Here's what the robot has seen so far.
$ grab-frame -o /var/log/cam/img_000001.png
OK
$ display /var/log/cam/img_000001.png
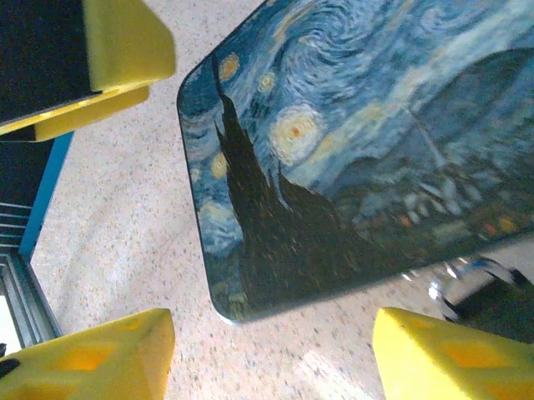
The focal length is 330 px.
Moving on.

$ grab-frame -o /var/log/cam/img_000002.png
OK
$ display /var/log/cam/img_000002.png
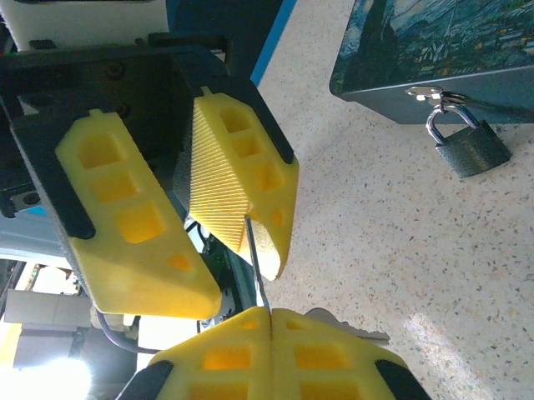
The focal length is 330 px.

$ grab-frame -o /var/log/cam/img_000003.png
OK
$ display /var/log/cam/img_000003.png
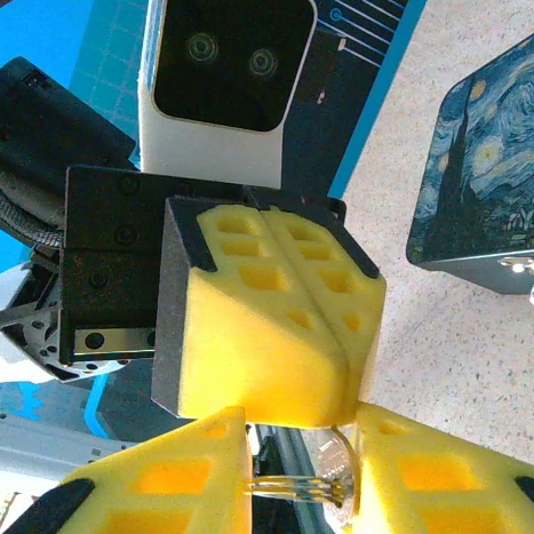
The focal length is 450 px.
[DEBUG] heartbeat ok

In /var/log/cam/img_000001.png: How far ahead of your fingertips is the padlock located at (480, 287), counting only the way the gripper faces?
Approximately 0.026 m.
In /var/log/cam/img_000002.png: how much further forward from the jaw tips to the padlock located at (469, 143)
I'd say 0.125 m.
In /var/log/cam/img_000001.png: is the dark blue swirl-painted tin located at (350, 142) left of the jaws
no
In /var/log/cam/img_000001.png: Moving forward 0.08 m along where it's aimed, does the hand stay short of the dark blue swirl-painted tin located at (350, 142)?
no
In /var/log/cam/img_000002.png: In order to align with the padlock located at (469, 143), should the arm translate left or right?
That's right.
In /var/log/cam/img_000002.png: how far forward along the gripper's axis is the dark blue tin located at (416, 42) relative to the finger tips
Roughly 0.140 m.
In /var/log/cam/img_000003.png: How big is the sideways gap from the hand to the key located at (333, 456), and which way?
0.007 m right, roughly.
